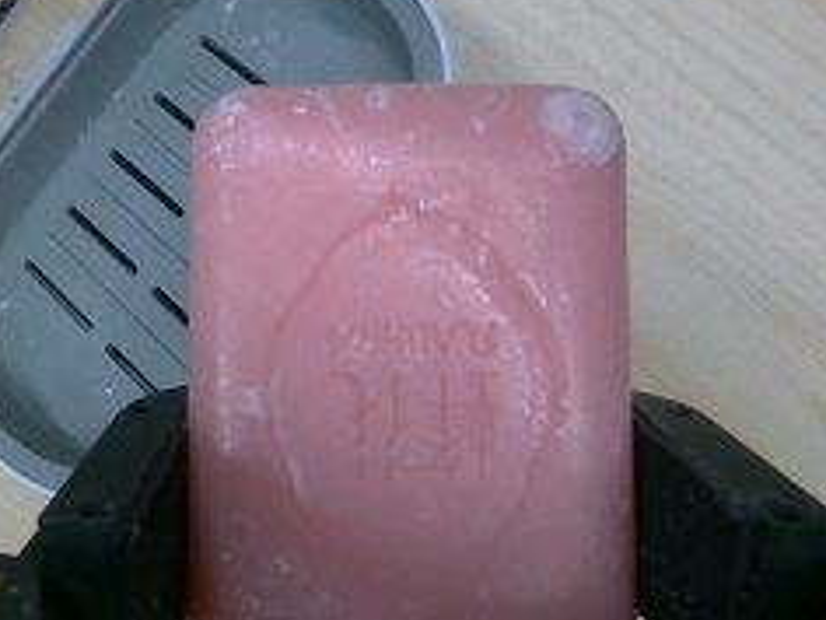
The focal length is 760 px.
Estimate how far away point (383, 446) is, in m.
0.083
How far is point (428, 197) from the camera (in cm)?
8.2
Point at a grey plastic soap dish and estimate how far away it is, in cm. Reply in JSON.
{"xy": [22, 229], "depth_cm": 18.1}
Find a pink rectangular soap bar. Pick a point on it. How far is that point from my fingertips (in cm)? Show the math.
Where the fingertips would meet: at (398, 439), depth ≈ 11.2 cm
Pink rectangular soap bar: at (414, 425), depth ≈ 8.2 cm
Forward = object depth - fingertip depth = 8.2 - 11.2 = -3.0 cm
Right of the fingertips ≈ -0.1 cm
Down from the fingertips ≈ -0.3 cm
Total distance = sqrt(forward^2 + right^2 + down^2) = sqrt((-3.0)^2 + (-0.1)^2 + (-0.3)^2) = 3.0 cm
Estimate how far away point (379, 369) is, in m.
0.082
